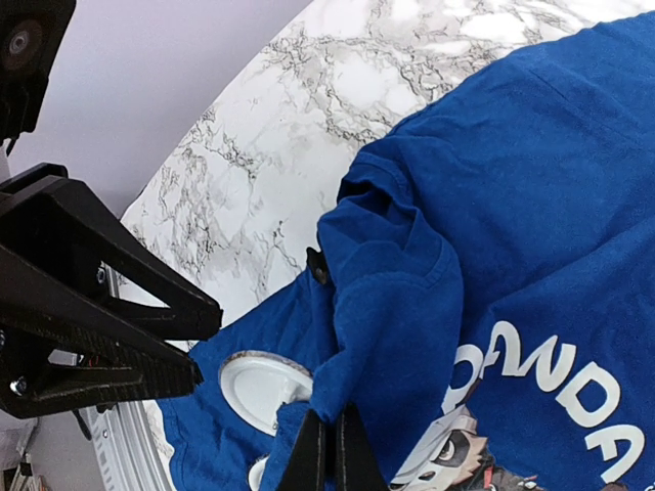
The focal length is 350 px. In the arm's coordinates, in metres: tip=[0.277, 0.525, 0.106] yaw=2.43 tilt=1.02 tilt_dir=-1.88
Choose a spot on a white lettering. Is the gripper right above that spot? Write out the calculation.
White lettering: at (592, 372)
Where the gripper would land: (417, 408)
Offset right in the image ≈ 0.090 m
Offset up in the image ≈ 0.004 m
Image right, in the arm's axes = (cos(yaw), sin(yaw)) = (cos(2.43), sin(2.43)) = (-0.757, 0.653)
Image up, in the arm's axes = (-sin(yaw), cos(yaw)) = (-0.653, -0.757)
Move = offset right · image right + offset up · image up = 0.090 · (-0.757, 0.653) + 0.004 · (-0.653, -0.757) = (-0.071, 0.056) m
Goal = tip + move = (0.277, 0.525) + (-0.071, 0.056) = (0.206, 0.581) m
Length of the move = √((-0.071)² + 0.056²) = 0.090 m
Lined up (within 0.02 m)? 0.090 ≥ 0.02, so no
